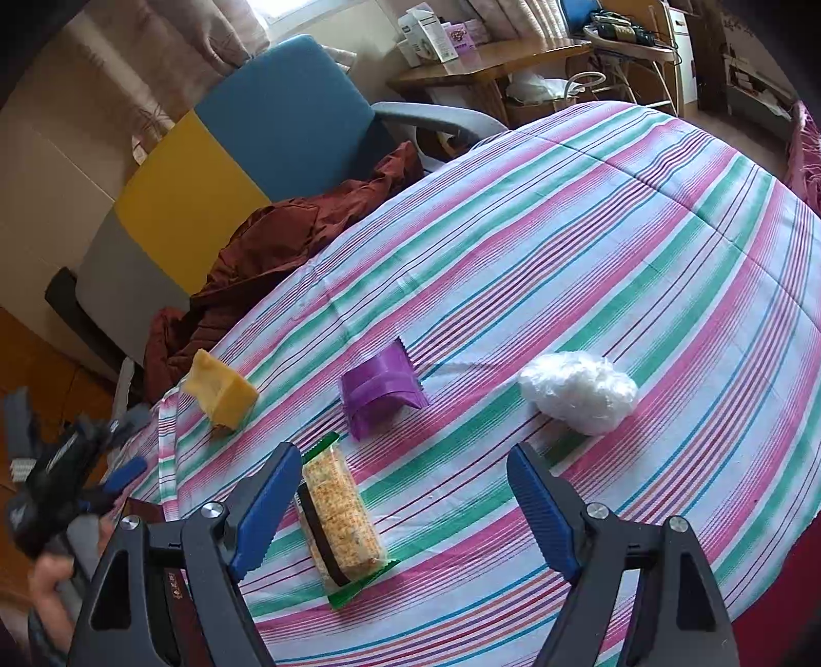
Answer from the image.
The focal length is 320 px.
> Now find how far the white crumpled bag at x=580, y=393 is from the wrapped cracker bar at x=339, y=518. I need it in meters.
0.159m.
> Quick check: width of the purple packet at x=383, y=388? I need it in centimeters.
5.6cm.
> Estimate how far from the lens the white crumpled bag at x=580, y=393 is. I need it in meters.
0.139m.
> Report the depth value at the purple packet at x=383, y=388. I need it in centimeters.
19.9cm.
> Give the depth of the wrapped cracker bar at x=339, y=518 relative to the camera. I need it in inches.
7.1in.
